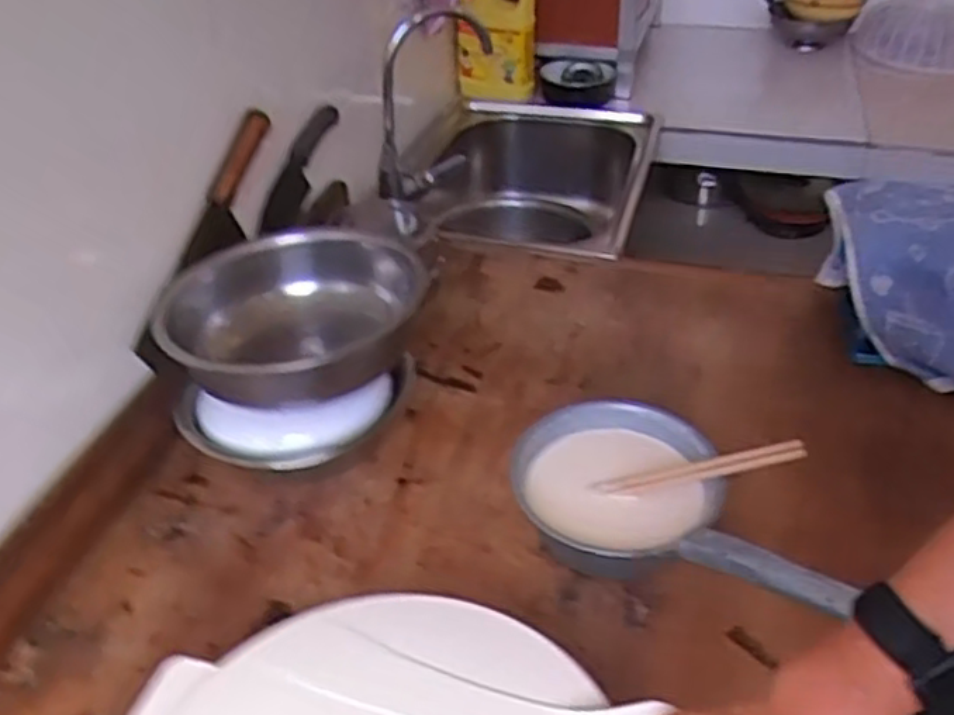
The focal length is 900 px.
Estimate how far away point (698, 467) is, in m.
0.778
